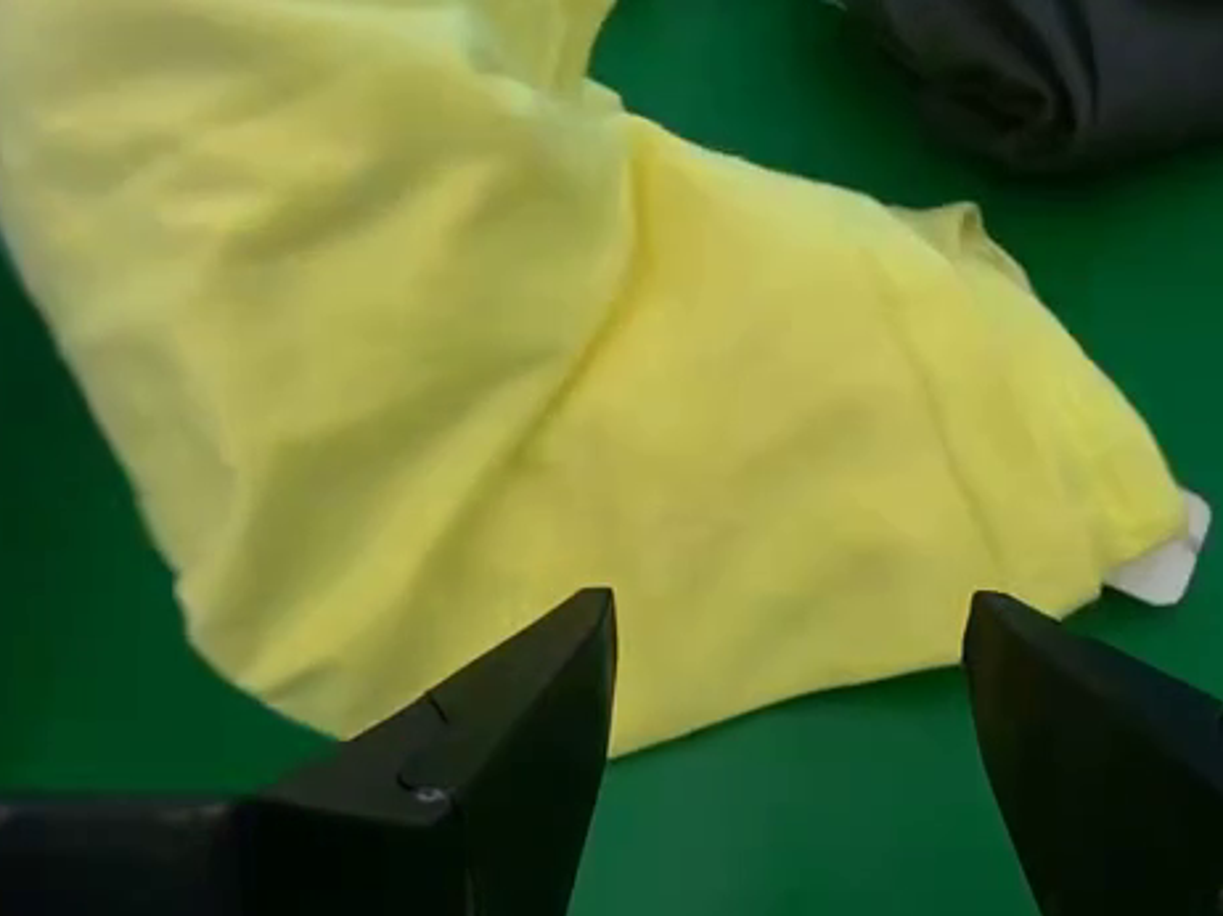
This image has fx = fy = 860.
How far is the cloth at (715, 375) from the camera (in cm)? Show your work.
Physical span ~ 20.0 cm
Edge pixels: (78, 375), (1105, 375)
Apparent span = 1105 - 78 = 1027 px
Distance from the camera = focal length * physical span / apparent span = 860 * 20.0 / 1027 = 16.7 cm
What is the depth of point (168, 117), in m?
0.143
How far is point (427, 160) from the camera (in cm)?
15.1
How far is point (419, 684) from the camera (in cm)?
17.9
